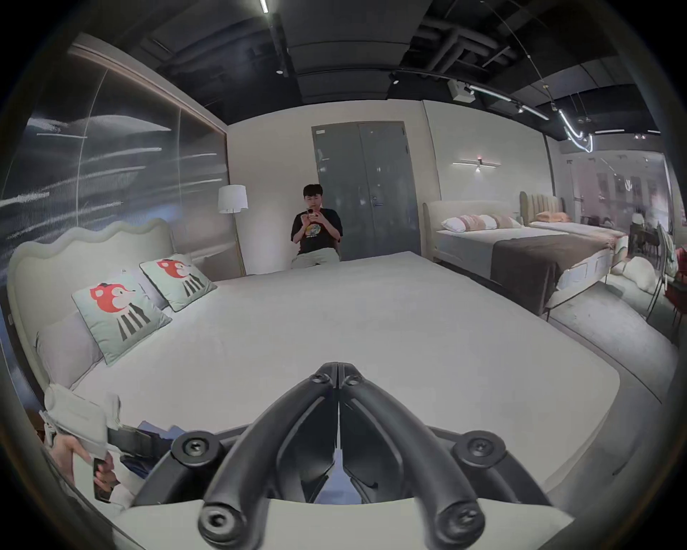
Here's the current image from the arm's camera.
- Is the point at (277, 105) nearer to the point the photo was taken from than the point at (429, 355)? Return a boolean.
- False
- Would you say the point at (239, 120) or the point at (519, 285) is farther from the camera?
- The point at (239, 120)
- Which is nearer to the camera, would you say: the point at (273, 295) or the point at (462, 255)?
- The point at (273, 295)
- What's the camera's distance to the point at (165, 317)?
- Around 0.73 metres
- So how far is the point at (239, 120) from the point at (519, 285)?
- Around 4.26 metres
